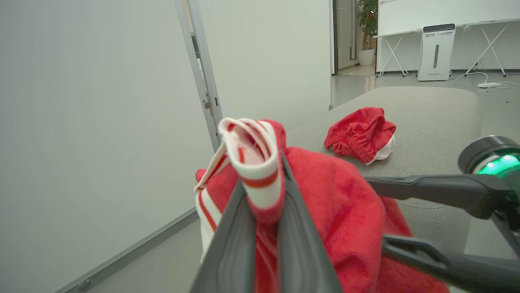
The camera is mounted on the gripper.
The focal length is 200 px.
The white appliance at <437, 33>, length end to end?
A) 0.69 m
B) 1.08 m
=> A
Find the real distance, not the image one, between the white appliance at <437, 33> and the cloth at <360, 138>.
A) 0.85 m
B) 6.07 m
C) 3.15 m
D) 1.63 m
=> C
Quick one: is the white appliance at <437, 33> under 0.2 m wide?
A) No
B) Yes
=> A
